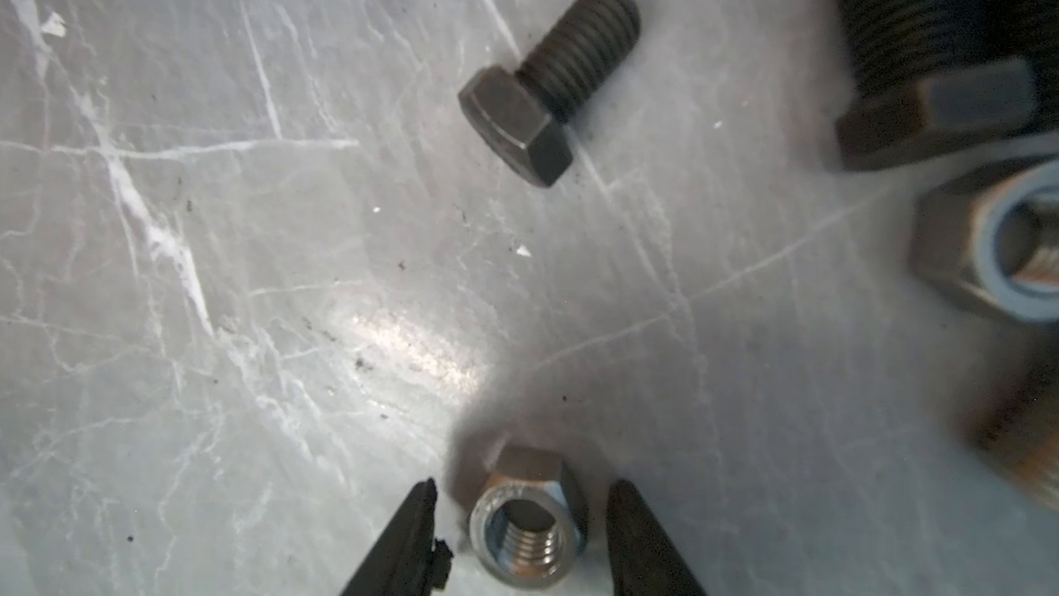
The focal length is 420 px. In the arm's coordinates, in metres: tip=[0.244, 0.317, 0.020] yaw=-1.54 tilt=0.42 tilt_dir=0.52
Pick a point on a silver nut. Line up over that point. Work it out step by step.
Silver nut: at (528, 521)
Going straight down, the gripper lands at: (516, 503)
Error right in the image ≈ 0.002 m
Error up in the image ≈ -0.005 m
Image right, in the arm's axes = (cos(yaw), sin(yaw)) = (cos(-1.54), sin(-1.54)) = (0.031, -1.000)
Image up, in the arm's axes = (-sin(yaw), cos(yaw)) = (1.000, 0.031)
Move = error right × image right + error up × image up = 0.002 × (0.031, -1.000) + (-0.005) × (1.000, 0.031) = (-0.005, -0.002) m
Target = tip + move = (0.244, 0.317) + (-0.005, -0.002) = (0.239, 0.315) m
Distance to move = √((-0.005)² + (-0.002)²) = 0.005 m
Lined up already (within 0.02 m)? 0.005 < 0.02, so yes
